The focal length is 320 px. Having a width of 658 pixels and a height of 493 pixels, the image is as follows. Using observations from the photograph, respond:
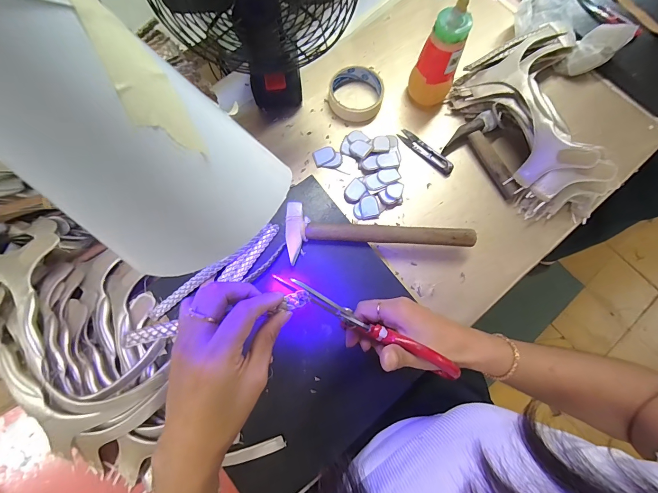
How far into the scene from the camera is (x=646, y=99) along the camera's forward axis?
522mm

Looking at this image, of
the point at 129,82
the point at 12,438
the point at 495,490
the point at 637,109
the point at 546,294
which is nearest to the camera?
the point at 129,82

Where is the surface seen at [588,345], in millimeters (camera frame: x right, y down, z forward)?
(898, 344, 1106)

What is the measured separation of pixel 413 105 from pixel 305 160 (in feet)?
0.658

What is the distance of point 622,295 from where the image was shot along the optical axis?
1.144 metres

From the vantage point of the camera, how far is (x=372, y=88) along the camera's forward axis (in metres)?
0.520

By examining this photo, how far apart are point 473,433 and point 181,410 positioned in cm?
21.3

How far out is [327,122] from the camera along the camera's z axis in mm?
507

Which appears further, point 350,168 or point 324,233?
point 350,168

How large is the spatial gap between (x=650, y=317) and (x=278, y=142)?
142.2 centimetres

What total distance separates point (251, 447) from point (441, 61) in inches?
21.51

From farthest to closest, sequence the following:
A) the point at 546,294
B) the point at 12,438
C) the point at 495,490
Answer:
the point at 546,294 > the point at 12,438 > the point at 495,490

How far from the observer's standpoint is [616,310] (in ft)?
3.726

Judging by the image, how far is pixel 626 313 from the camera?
112.8cm

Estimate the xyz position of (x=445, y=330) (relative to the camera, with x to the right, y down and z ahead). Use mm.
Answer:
(113, 81, 309)

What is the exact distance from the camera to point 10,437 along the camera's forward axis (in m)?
0.392

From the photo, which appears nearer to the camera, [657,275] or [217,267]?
[217,267]

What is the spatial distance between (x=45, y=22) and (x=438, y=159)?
1.541ft

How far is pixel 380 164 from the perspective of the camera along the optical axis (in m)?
0.473

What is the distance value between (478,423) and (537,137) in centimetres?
38.2

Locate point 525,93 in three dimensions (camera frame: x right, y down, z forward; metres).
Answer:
(0.269, -0.210, 0.438)

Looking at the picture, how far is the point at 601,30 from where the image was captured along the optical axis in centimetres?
48.5

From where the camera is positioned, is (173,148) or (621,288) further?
(621,288)
